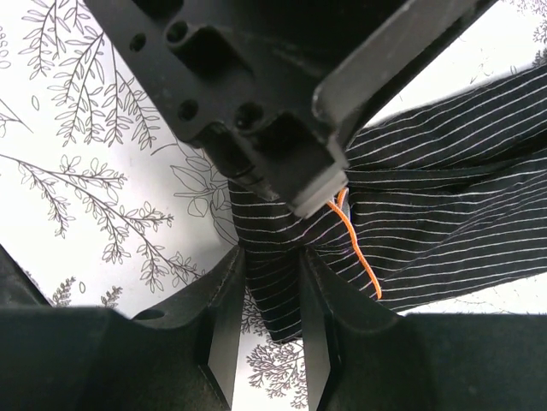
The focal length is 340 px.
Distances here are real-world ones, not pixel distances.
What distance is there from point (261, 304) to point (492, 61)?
16.3 centimetres

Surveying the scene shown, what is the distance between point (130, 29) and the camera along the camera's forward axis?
6.1 centimetres

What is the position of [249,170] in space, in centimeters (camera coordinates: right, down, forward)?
(-0.4, -0.7, 6.1)

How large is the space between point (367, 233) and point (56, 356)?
0.134 metres

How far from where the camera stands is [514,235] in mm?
161

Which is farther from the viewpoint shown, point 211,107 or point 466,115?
point 466,115

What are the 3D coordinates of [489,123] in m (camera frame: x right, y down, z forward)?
(0.096, -0.038, 0.148)

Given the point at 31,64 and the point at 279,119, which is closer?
the point at 279,119

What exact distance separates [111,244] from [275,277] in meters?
0.074

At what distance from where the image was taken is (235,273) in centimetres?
11.0

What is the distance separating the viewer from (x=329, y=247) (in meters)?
0.147

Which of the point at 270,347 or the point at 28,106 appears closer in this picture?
the point at 28,106

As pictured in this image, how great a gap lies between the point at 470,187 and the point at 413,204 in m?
0.026

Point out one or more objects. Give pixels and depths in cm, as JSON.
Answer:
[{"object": "underwear", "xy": [445, 197], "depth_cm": 14.5}]

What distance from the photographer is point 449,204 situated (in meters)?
0.146

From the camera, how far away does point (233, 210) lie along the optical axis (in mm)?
138

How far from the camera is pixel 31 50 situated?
13.1cm

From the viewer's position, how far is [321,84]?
0.039 metres
